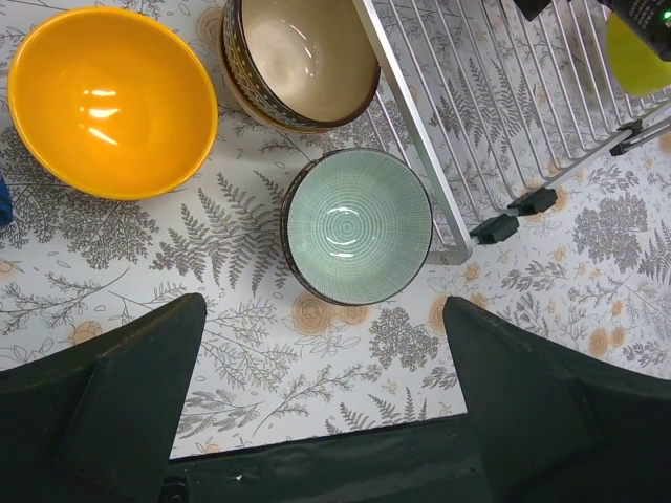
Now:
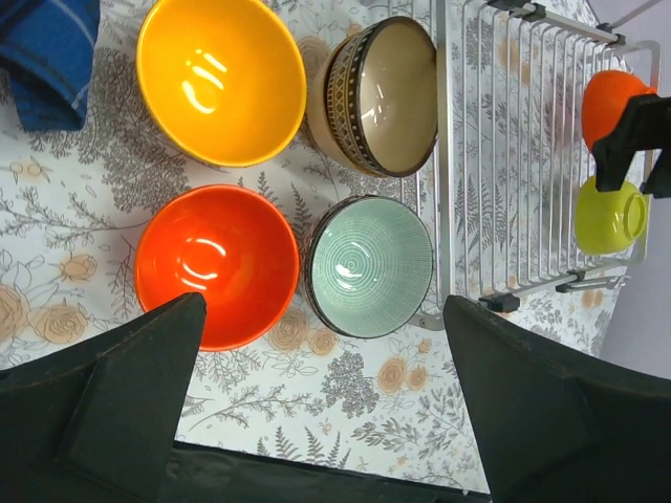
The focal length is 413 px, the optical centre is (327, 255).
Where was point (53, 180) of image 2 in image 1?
[26, 269]
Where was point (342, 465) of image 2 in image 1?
[423, 416]
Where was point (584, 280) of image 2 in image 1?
[644, 130]
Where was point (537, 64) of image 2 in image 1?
out of view
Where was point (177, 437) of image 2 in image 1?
[245, 444]
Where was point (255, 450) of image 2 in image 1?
[325, 431]
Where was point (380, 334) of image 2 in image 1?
[395, 291]
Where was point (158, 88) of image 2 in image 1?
[64, 147]
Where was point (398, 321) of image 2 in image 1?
[412, 270]
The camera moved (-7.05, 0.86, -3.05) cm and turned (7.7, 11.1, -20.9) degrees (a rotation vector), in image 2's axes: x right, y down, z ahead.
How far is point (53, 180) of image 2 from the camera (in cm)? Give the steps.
Same point in image 1: (26, 269)
Lens distortion: small
Without the rotation = (26, 269) rotated by (-7.7, -11.1, 20.9) degrees = (-107, 187)
Parallax in x = -107 - 53 = -160 px
Pixels from centre = -107 - 327 = -434 px
Depth = (focal length * move right - pixels from centre * move ahead) / parallax = (413 * (-7.05) - (-434) * (-3.05)) / (-160) = (-2911.65 - 1323.7) / (-160) = -4235.35 / (-160) = 26.5 cm
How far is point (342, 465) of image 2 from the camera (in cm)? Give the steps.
Same point in image 1: (423, 416)
Lens distortion: small
Without the rotation = (423, 416) rotated by (-7.7, -11.1, 20.9) degrees = (270, 491)
Parallax in x = 270 - 342 = -72 px
Pixels from centre = 270 - 327 = -57 px
Depth = (focal length * move right - pixels from centre * move ahead) / parallax = (413 * (-7.05) - (-57) * (-3.05)) / (-72) = (-2911.65 - 173.85) / (-72) = -3085.5 / (-72) = 42.9 cm
